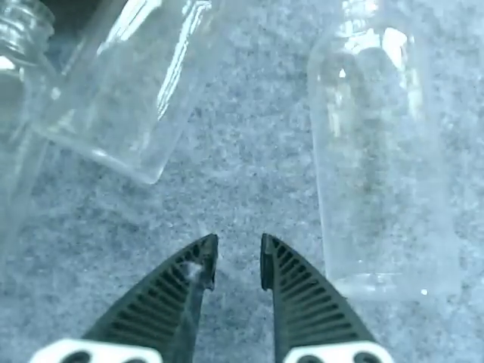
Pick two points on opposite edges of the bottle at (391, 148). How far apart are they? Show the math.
Physical size ≈ 5.4 cm
Opposite edges: (314, 156), (439, 144)
Size in pixels = √((439 - 314)² + (156 - 144)²) = 126 px
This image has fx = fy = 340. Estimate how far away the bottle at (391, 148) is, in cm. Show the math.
Depth = focal length · physical size / size in pixels = 340 · 5.4 / 126 = 14.6 cm
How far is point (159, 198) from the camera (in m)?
0.133
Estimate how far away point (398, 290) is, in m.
0.137
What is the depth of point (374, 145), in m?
0.142
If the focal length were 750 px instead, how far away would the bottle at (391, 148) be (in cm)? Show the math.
Depth = focal length · physical size / size in pixels = 750 · 5.4 / 126 = 32.1 cm
